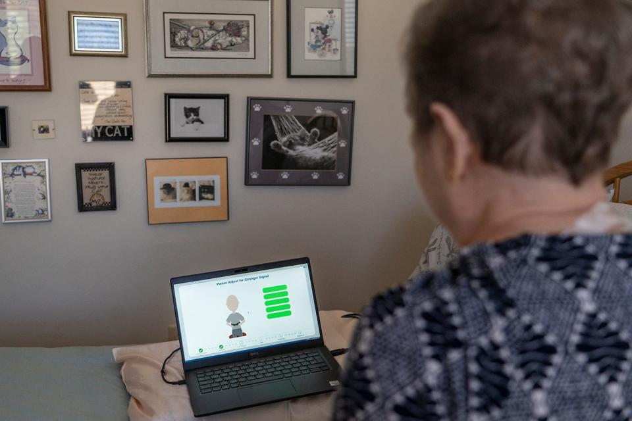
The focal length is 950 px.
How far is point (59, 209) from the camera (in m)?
2.63
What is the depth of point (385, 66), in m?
2.78
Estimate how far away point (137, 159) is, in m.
2.65
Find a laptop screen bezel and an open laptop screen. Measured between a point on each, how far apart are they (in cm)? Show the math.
Laptop screen bezel: at (248, 352), depth: about 210.5 cm
Open laptop screen: at (245, 312), depth: about 213.2 cm
Gap across the image: about 8.7 cm
Depth gap = 213.2 - 210.5 = 2.7 cm
Straight-line distance = sqrt(gap across the image^2 + depth gap^2) = sqrt(8.7^2 + 2.7^2) = 9.1 cm
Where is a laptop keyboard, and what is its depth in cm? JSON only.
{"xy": [260, 371], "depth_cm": 203.8}
